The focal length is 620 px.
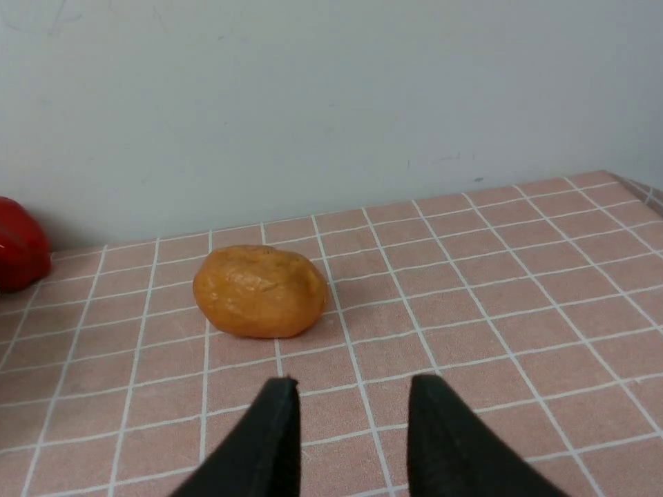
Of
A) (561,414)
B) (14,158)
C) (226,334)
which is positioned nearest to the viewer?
(561,414)

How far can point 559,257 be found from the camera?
466 millimetres

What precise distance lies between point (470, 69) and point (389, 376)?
0.939ft

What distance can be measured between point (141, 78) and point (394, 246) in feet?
0.810

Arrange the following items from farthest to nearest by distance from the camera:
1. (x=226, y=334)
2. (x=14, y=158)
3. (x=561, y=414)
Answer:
(x=14, y=158)
(x=226, y=334)
(x=561, y=414)

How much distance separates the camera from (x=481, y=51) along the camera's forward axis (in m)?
0.523

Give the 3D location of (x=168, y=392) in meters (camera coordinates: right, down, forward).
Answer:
(-0.103, 0.091, 0.395)

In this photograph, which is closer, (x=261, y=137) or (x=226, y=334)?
(x=226, y=334)

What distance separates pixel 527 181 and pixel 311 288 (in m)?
0.287

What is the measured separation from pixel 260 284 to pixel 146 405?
0.102m

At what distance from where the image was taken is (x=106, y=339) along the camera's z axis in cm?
45.4

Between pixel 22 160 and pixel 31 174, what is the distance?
0.014m

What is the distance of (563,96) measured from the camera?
54.9 centimetres

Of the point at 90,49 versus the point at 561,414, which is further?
the point at 90,49

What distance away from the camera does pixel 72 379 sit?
41.9 cm

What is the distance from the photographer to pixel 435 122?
555 millimetres

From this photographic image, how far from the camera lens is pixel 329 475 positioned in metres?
0.320

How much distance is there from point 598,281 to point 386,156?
0.718 feet

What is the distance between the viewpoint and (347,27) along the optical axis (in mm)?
505

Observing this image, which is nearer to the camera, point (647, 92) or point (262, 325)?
point (262, 325)

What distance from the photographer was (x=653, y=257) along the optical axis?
0.450 m

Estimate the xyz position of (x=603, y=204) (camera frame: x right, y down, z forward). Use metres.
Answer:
(0.227, -0.037, 0.526)

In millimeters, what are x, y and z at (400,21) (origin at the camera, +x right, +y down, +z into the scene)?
(55, -182, 506)
